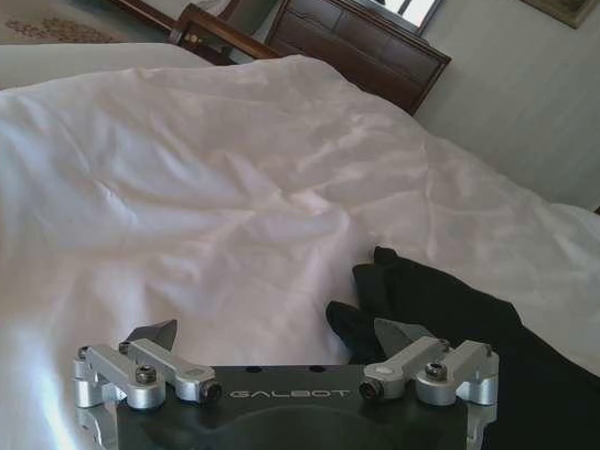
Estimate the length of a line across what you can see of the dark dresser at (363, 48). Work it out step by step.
Actual span ≈ 111.9 cm
Endpoints: (280, 10), (435, 82)
Span in the image = √((435 − 280)² + (82 − 10)²) = 171 px
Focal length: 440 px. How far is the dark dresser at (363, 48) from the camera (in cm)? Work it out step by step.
Depth = focal length × actual span ÷ span in the image = 440 × 111.9 ÷ 171 = 287.9 cm
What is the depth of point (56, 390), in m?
0.21
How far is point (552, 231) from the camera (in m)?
1.05
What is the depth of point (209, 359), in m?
0.27
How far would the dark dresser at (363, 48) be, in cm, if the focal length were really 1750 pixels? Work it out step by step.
Depth = focal length × actual span ÷ span in the image = 1750 × 111.9 ÷ 171 = 1145.2 cm
